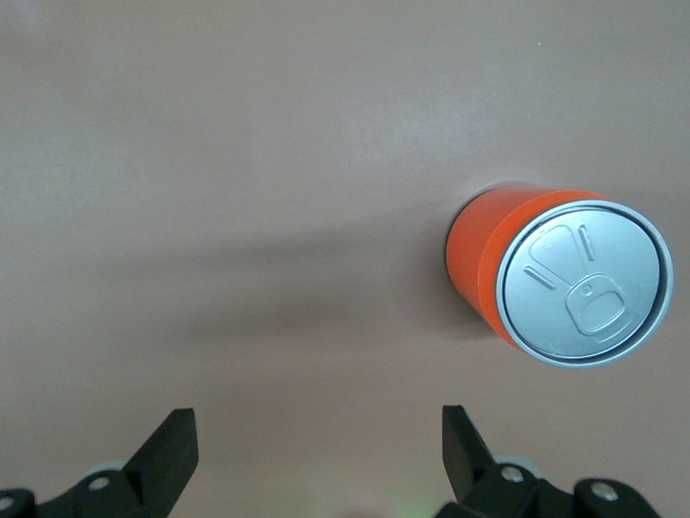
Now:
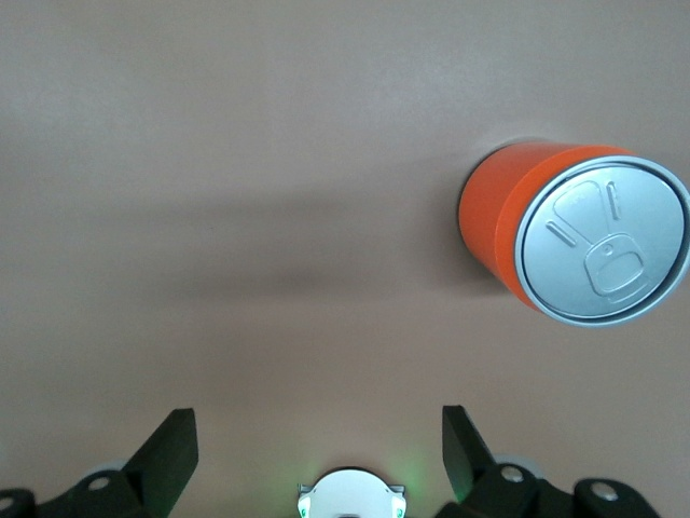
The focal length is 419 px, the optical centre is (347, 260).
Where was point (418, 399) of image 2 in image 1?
[421, 447]
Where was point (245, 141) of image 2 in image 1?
[236, 201]
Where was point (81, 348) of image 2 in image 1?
[80, 410]
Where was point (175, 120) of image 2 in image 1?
[169, 184]
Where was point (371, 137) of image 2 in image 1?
[356, 190]
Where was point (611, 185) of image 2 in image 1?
[583, 228]
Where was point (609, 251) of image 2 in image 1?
[589, 292]
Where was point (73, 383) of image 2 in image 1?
[72, 447]
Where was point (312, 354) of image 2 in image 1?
[310, 406]
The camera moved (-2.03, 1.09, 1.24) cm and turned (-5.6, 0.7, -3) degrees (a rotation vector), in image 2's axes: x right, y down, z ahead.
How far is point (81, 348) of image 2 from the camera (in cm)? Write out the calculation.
In image 1: (80, 410)
Lens distortion: small
Without the rotation = (80, 410) rotated by (5.6, -0.7, 3) degrees = (74, 352)
Parallax in x = 74 - 81 = -7 px, too small to triangulate
Estimated depth ~ 66.9 cm
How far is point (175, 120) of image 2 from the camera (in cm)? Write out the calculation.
In image 1: (169, 184)
Lens distortion: small
Without the rotation = (169, 184) rotated by (5.6, -0.7, 3) degrees = (164, 131)
Parallax in x = 164 - 175 = -11 px
Pixels from centre = 164 - 347 = -183 px
Depth = (focal length * move right - pixels from centre * move ahead) / parallax = (419 * (-2.03) - (-183) * 1.24) / (-11) = (-850.57 - (-226.92)) / (-11) = -623.65 / (-11) = 56.7 cm
